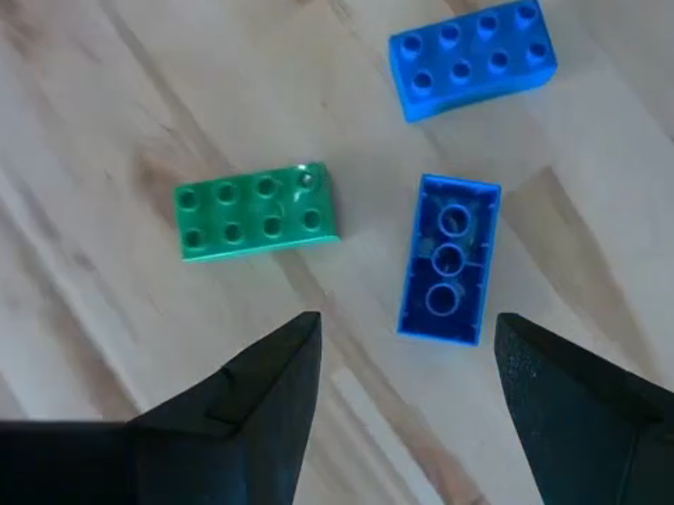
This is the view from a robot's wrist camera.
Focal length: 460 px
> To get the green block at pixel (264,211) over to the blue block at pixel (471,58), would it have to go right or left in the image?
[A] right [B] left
A
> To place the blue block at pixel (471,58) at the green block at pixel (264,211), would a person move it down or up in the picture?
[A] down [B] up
A
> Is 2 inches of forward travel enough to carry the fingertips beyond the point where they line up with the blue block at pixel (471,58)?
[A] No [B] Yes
A
